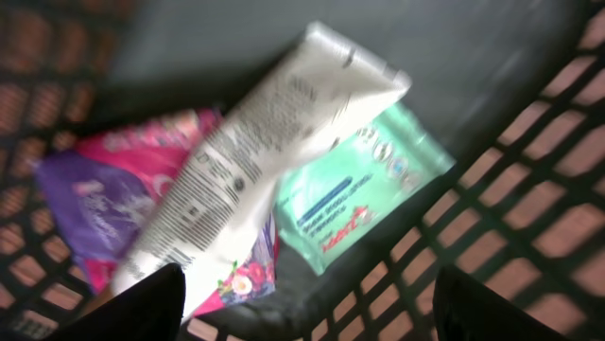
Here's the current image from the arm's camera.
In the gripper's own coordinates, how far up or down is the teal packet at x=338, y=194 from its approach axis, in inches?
Down by 1.3 in

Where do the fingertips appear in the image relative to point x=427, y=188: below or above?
Below

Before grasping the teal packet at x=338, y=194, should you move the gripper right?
Yes

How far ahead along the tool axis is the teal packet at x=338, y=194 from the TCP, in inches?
Approx. 4.3 in

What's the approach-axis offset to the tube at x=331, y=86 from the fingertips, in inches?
Approx. 4.1 in

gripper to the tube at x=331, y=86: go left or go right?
Right

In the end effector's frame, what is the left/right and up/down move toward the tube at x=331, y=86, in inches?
Right by 0.6 in, then up by 1.5 in

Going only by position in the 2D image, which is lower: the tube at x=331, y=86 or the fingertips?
The fingertips

